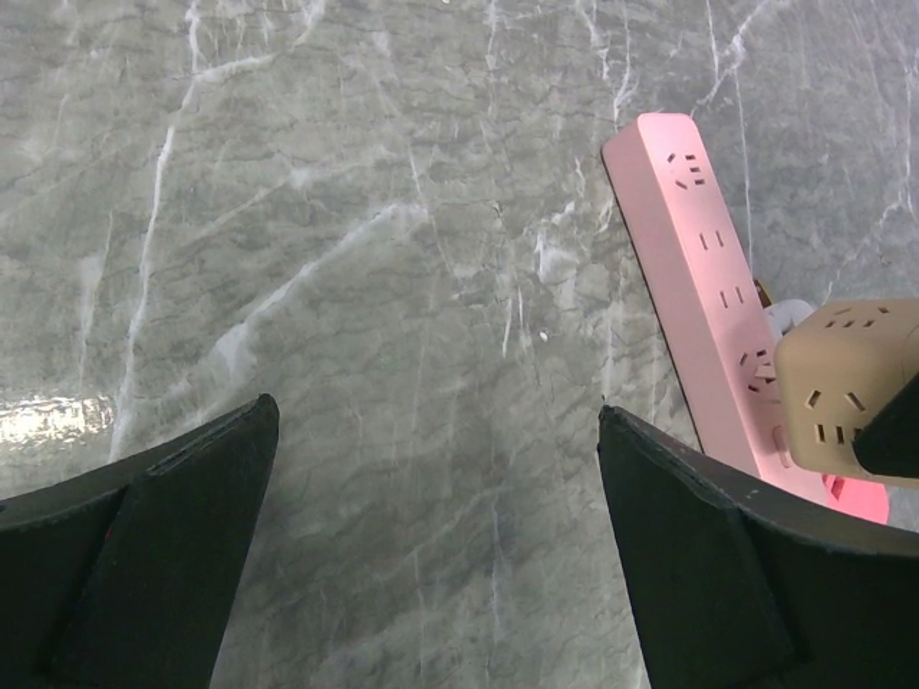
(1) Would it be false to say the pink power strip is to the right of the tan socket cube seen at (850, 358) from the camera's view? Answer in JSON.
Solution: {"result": "yes"}
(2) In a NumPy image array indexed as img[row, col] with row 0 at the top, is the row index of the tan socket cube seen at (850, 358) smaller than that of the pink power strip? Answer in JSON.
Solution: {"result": "no"}
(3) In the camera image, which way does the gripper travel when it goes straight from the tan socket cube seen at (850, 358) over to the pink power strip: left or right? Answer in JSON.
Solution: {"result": "left"}
